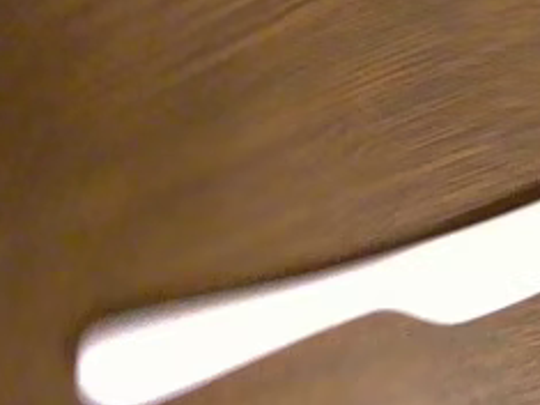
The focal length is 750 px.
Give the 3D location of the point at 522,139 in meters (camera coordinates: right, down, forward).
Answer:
(0.060, -0.015, 0.173)

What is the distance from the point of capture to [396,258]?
0.189m

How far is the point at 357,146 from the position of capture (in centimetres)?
18.9

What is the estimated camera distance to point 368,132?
0.614 feet

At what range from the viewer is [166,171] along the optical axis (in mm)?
210

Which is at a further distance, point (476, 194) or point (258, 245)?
point (258, 245)

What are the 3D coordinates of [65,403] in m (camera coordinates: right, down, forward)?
(-0.059, 0.060, 0.237)

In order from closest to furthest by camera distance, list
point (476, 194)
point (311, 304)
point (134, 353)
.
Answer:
1. point (476, 194)
2. point (311, 304)
3. point (134, 353)

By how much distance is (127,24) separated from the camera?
0.675ft

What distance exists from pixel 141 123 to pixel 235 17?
0.039 meters

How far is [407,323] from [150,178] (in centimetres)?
7.9

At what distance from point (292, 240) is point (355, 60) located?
49 mm

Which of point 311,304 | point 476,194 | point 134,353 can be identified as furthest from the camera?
point 134,353

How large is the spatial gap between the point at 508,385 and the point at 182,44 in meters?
0.121

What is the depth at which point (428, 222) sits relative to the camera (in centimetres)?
18.6

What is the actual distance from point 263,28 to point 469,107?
55 millimetres

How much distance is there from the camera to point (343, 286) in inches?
7.72

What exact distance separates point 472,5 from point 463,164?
0.123ft

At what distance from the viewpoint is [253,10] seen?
192 mm

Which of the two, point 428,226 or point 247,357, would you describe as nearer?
point 428,226

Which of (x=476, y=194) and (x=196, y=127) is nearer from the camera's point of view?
(x=476, y=194)

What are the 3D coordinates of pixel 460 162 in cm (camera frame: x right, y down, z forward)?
(4.7, -1.0, 18.0)

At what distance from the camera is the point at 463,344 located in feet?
0.616
